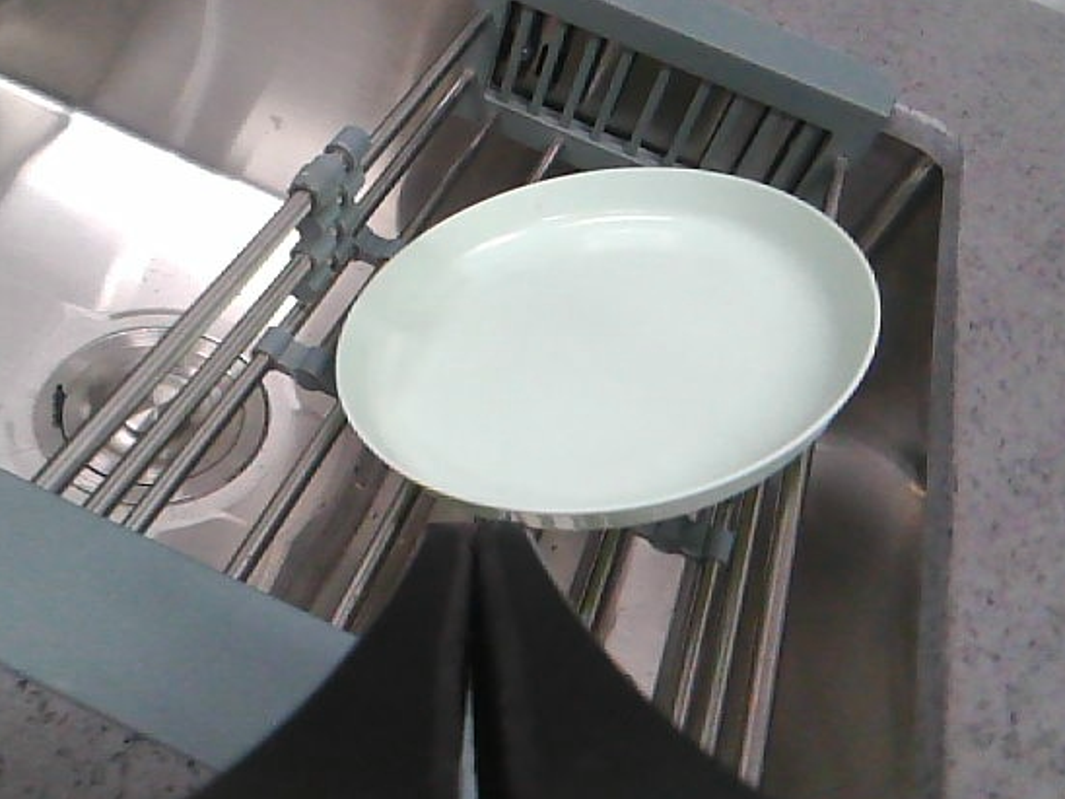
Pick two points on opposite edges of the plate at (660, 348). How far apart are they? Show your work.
Physical size ≈ 17.2 cm
Opposite edges: (339, 348), (873, 348)
Size in the image = 873 − 339 = 534 px
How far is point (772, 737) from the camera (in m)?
0.252
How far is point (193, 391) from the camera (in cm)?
29.8
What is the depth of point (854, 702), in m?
0.246
